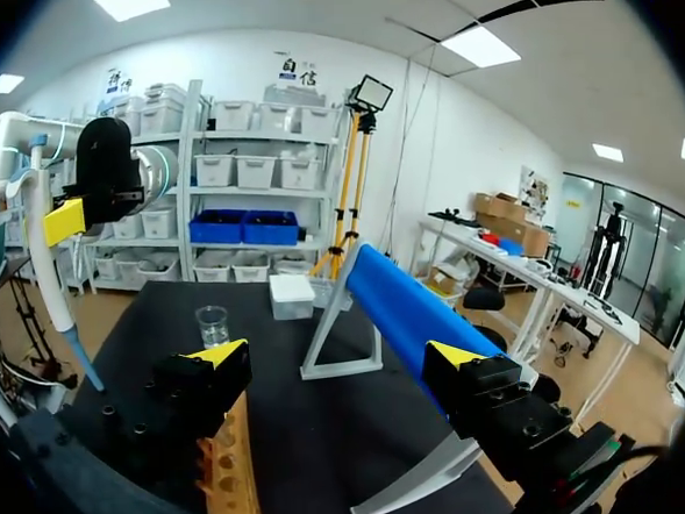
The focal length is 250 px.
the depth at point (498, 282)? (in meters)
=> About 2.67 m.
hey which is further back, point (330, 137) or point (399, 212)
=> Point (399, 212).
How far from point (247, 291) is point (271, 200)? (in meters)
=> About 1.72 m.
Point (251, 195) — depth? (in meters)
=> About 2.16 m.
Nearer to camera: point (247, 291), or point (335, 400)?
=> Point (335, 400).
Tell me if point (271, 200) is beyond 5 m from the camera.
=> No.
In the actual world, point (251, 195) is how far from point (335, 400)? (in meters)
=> About 2.14 m.
